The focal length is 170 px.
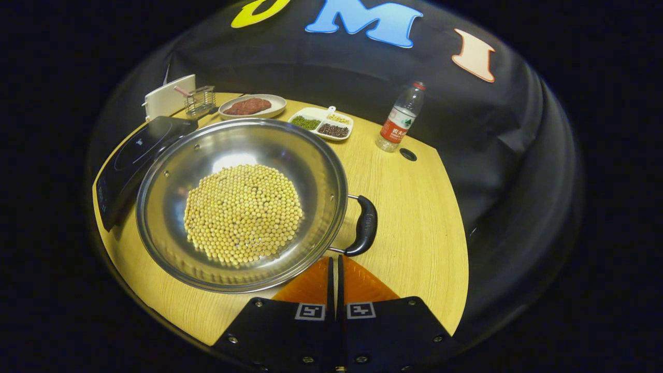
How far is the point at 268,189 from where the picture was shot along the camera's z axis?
0.690 ft

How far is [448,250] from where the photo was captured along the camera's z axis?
230 mm

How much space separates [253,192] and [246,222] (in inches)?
1.87

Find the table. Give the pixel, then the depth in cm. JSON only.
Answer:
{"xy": [414, 217], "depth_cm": 26.8}

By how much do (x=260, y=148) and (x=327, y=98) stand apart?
0.379 meters

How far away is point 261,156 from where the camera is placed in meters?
0.233

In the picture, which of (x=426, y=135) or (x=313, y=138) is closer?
(x=313, y=138)

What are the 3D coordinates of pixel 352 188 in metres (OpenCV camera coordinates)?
(0.034, -0.005, 0.285)

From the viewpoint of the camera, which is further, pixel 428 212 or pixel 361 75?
pixel 361 75

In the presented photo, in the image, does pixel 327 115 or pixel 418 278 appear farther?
pixel 327 115

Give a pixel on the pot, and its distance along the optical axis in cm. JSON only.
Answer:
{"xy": [240, 205], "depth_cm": 18.7}

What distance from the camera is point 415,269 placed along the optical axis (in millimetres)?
198

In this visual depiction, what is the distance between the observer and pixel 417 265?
7.97 inches

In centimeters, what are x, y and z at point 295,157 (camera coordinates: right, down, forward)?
(-5.2, -5.2, 22.6)

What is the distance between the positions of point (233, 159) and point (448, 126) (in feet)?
1.973

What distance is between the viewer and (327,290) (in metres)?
0.088

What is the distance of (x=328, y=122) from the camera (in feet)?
1.323

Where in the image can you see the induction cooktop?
(129, 160)

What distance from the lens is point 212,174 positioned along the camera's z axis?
0.203 m

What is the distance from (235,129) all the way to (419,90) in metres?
0.373
